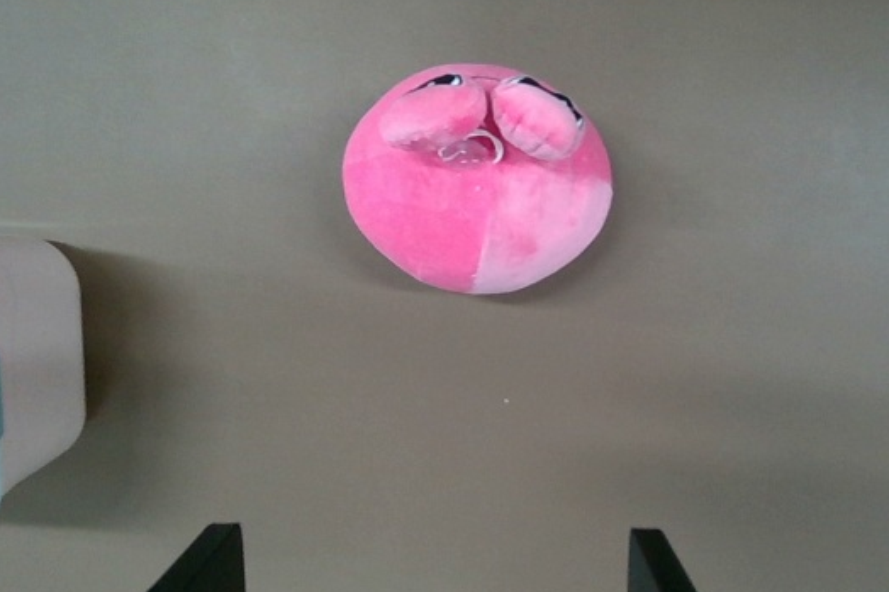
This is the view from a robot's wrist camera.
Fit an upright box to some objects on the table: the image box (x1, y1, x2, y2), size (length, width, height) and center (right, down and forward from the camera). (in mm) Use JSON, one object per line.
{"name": "pink plush toy", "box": [343, 64, 612, 293], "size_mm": [172, 140, 174], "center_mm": [20, -73, 448]}

